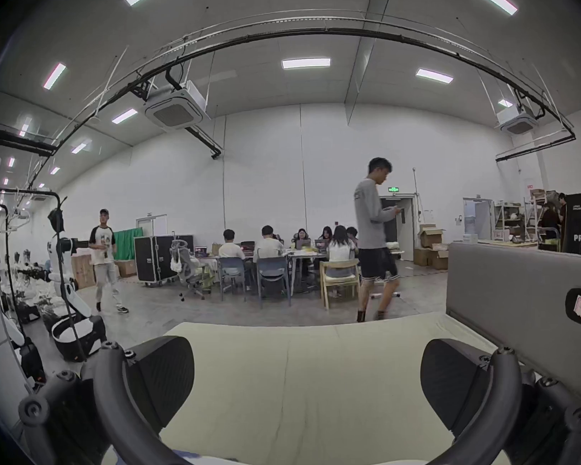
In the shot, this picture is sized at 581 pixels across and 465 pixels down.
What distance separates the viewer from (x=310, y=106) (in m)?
6.077

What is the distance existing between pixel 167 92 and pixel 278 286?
155.60 inches

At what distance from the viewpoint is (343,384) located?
658 millimetres

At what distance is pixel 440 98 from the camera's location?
181.50 inches

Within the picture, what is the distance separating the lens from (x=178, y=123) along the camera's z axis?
3140 mm

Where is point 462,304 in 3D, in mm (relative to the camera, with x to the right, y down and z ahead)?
(1077, 452, 913)

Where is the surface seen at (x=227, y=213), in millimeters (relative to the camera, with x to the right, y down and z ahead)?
(-2030, -598, 6299)

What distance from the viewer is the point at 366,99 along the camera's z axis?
18.211ft

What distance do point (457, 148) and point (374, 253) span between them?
7.237 meters

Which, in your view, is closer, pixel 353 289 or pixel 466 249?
pixel 466 249

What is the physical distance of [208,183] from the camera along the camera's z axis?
20.904 ft

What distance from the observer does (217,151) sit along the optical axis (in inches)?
238.79

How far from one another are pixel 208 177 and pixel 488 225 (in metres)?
10.927

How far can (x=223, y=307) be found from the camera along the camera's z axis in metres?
3.092

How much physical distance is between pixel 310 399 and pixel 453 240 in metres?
7.541

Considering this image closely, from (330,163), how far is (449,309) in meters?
5.632

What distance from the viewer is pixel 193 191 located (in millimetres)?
6423

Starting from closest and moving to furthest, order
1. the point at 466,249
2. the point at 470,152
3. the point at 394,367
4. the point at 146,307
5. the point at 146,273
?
the point at 394,367 < the point at 466,249 < the point at 146,307 < the point at 146,273 < the point at 470,152

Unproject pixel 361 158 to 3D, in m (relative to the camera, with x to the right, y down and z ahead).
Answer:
(2.206, -2.385, 5.915)

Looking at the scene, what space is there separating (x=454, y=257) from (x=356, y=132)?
6.072 metres

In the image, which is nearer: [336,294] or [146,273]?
[336,294]

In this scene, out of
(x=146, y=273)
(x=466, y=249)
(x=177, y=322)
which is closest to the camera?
(x=466, y=249)

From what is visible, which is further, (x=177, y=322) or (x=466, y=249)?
(x=177, y=322)
